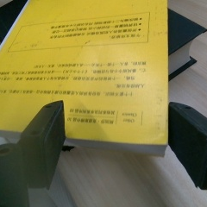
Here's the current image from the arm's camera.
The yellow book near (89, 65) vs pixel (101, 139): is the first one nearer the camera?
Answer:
nope
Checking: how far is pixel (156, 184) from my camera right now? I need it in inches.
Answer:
5.3 inches
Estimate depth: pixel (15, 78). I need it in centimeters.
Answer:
14.0 centimeters
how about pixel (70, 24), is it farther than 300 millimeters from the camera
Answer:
nope
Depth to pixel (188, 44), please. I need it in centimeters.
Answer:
15.3 centimeters
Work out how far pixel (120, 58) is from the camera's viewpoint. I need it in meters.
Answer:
0.130 meters
